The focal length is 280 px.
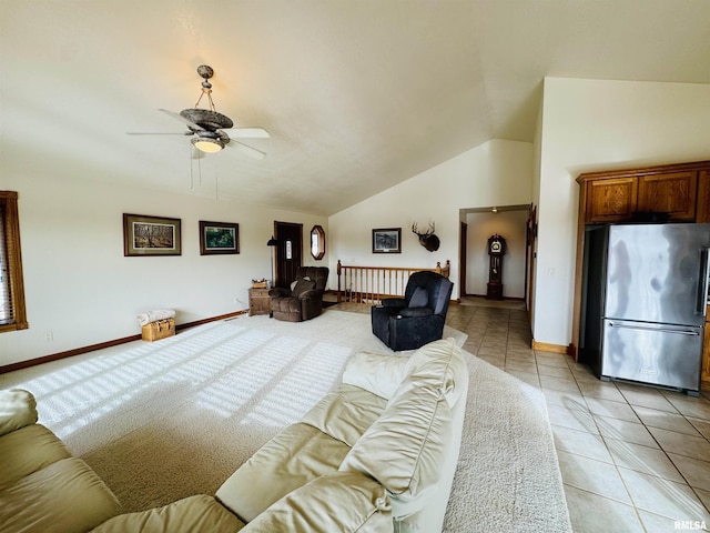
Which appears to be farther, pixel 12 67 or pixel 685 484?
pixel 12 67

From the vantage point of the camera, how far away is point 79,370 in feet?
10.9

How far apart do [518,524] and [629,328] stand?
237 cm

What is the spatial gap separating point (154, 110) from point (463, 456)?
160 inches

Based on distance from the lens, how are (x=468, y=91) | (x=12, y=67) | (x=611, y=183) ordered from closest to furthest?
(x=12, y=67) < (x=611, y=183) < (x=468, y=91)

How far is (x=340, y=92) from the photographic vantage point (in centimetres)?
332

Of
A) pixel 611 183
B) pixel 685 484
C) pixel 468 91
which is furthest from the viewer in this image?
pixel 468 91

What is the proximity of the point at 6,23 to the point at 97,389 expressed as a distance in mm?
3046

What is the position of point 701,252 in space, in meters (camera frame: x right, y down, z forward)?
(3.04, -0.12, 2.49)

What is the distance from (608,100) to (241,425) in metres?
5.16

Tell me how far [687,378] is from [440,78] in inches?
153

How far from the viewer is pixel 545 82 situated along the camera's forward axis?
359 cm

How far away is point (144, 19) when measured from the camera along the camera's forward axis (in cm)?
204

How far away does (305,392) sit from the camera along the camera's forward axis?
279cm

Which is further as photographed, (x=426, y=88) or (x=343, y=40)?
(x=426, y=88)

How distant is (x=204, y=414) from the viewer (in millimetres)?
2445

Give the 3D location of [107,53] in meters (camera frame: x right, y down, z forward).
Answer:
(-1.95, -1.67, 2.23)

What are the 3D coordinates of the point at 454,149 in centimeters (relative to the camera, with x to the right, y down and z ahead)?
(214, -252, 612)

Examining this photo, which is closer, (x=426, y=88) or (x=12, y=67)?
(x=12, y=67)

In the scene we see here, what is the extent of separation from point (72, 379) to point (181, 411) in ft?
5.51

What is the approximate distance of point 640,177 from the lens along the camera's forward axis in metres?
3.00

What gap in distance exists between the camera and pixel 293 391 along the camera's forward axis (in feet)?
9.23

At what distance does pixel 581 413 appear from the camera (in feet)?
7.79
